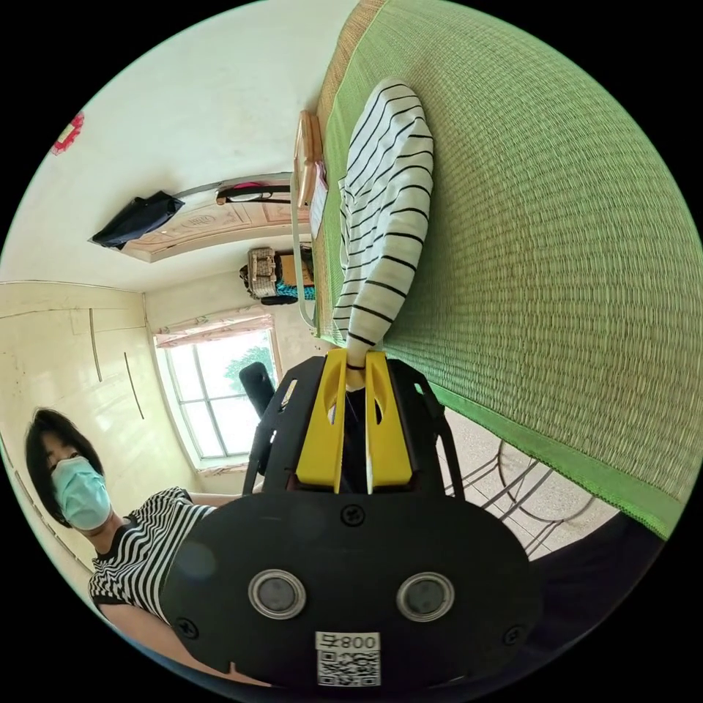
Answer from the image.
depth at the spot at pixel (x=508, y=395):
12.8cm
the spot at pixel (x=298, y=183) distance from the spot at pixel (x=533, y=326):
126.2cm
the spot at pixel (x=512, y=477) depth estimate:
64.1cm
